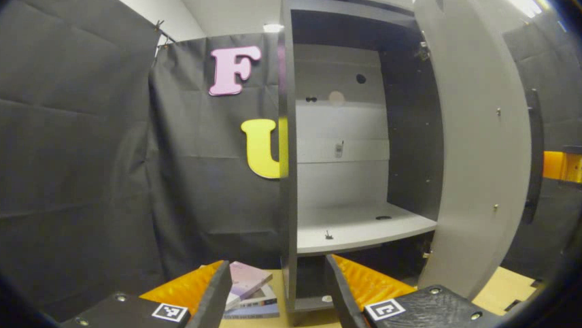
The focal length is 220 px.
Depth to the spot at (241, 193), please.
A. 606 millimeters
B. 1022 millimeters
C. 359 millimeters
B
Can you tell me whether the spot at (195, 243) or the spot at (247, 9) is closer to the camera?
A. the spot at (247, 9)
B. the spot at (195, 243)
B
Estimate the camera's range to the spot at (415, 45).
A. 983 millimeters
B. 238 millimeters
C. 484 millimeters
C
